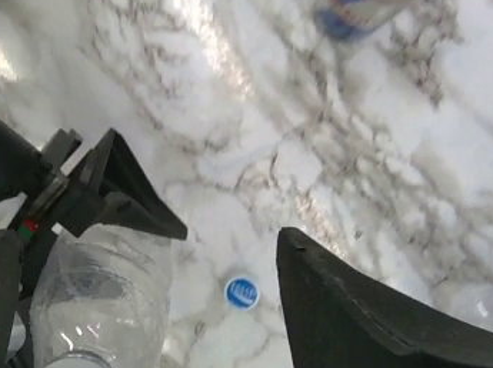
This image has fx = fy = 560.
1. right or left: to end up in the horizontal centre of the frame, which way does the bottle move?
right
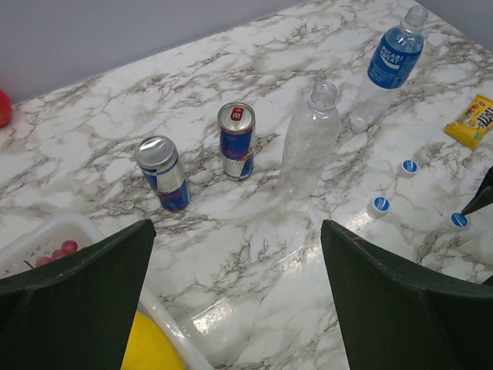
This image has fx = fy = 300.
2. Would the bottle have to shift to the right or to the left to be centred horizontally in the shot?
left
